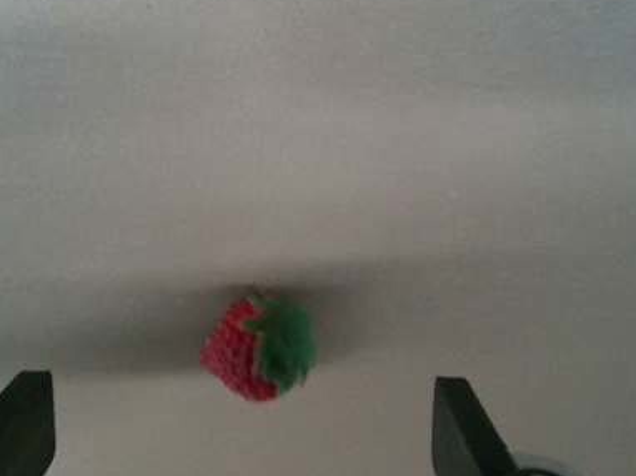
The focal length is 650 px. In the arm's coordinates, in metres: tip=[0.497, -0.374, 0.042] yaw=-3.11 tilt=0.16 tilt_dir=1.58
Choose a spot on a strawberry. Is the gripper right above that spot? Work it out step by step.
Strawberry: at (258, 348)
Where the gripper would land: (249, 362)
Gap right in the image ≈ 0.002 m
Gap up in the image ≈ 0.003 m
Image right, in the arm's axes = (cos(yaw), sin(yaw)) = (cos(-3.11), sin(-3.11)) = (-1.000, -0.032)
Image up, in the arm's axes = (-sin(yaw), cos(yaw)) = (0.032, -1.000)
Move = gap right * image right + gap up * image up = 0.002 * (-1.000, -0.032) + 0.003 * (0.032, -1.000) = (-0.002, -0.003) m
Goal = tip + move = (0.497, -0.374) + (-0.002, -0.003) = (0.495, -0.377) m
Length of the move = sqrt((-0.002)^2 + (-0.003)^2) = 0.004 m
Lined up (within 0.02 m)? 0.004 < 0.02, so yes
